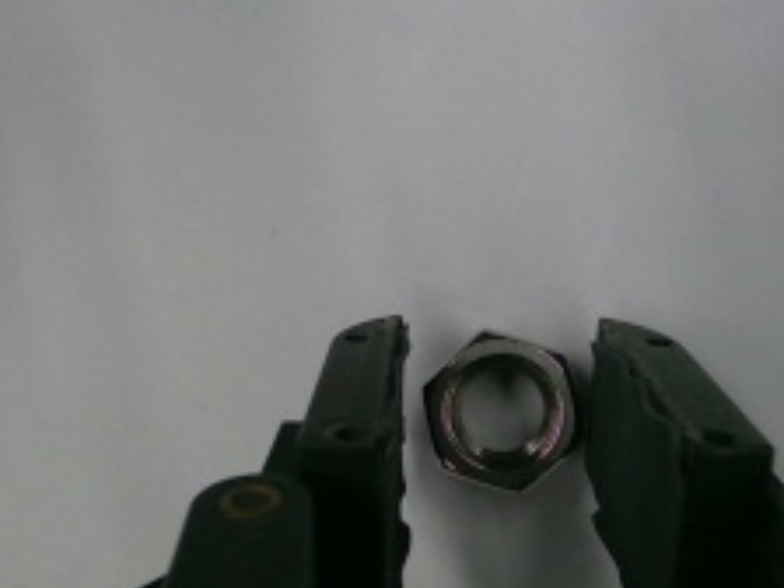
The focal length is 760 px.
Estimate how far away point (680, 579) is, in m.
0.070
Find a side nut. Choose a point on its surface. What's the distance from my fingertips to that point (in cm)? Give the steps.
Where the fingertips would meet: pixel (482, 365), depth ≈ 11.2 cm
Side nut: pixel (502, 365), depth ≈ 11.4 cm
Ahead = object depth - fingertip depth = 11.4 - 11.2 = 0.2 cm
Right of the fingertips ≈ 0.3 cm
Down from the fingertips ≈ 0.0 cm
Total distance = √(ahead² + right² + down²) = √(0.2² + 0.3² + 0.0²) = 0.4 cm
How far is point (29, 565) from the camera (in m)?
0.125
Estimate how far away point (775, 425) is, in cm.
11.3
